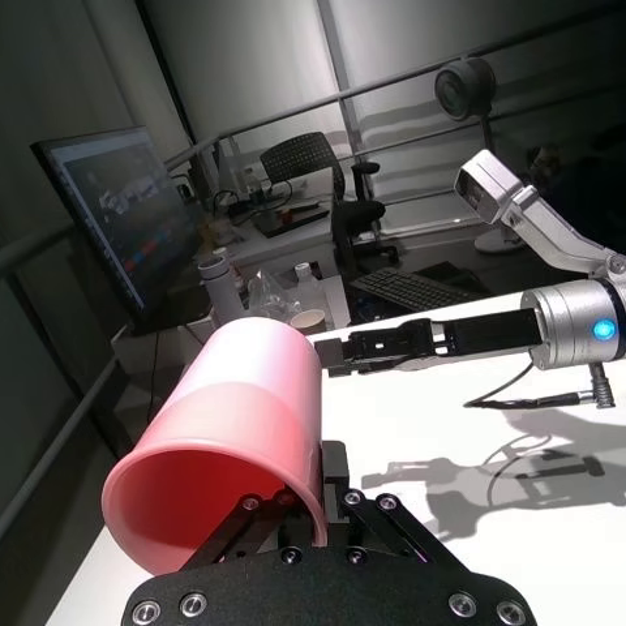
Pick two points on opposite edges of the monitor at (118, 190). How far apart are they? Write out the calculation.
True span: about 35.8 cm
Opposite edges: (87, 136), (172, 282)
Apparent span = sqrt((172 - 87)^2 + (282 - 136)^2) = 169 px
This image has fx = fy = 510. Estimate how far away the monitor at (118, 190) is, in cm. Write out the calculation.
Depth = focal length * true span / apparent span = 510 * 35.8 / 169 = 108.0 cm
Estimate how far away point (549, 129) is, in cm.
289.6
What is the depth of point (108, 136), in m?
1.156
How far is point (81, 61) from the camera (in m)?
2.036
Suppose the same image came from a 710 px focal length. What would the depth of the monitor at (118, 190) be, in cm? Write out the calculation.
Depth = focal length * true span / apparent span = 710 * 35.8 / 169 = 150.4 cm
